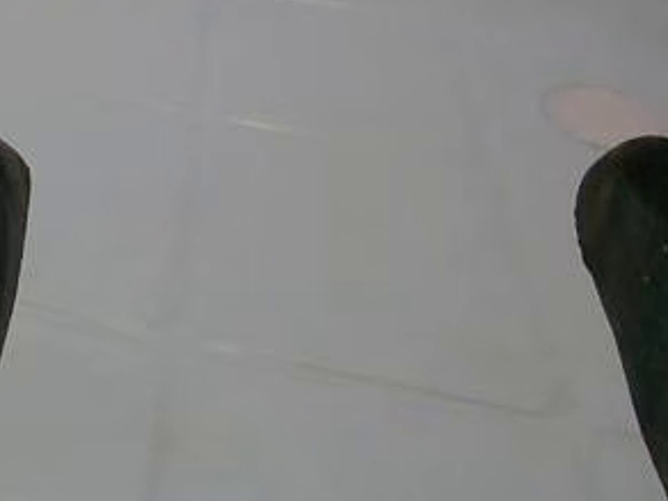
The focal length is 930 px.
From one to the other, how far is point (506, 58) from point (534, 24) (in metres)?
0.042

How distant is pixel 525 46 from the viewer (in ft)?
1.433

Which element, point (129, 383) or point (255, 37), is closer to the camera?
point (129, 383)

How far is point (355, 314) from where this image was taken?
288mm

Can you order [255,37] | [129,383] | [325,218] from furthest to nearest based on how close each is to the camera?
[255,37] → [325,218] → [129,383]

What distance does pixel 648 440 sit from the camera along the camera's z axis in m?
0.097

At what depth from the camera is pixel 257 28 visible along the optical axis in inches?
16.19

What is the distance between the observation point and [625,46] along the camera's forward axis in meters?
0.452

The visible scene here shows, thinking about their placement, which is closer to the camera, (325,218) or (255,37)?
(325,218)

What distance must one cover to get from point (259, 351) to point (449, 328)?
60 mm

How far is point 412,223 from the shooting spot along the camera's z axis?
32.6 cm

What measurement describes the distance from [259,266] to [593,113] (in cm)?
18.1

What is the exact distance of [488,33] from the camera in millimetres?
441

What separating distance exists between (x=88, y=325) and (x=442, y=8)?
0.266 meters

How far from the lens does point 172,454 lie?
24.1 cm

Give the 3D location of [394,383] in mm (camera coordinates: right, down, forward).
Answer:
(16, 36, 272)

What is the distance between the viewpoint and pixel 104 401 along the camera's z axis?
24.8 centimetres

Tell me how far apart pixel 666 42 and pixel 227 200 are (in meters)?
0.259

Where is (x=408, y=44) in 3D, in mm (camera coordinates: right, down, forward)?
(34, -94, 422)

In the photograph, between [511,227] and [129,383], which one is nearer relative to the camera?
[129,383]

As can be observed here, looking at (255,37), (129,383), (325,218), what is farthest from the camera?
(255,37)

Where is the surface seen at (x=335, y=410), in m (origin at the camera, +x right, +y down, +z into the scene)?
(-0.001, 0.043, 0.260)

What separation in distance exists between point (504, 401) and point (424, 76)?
0.174 meters
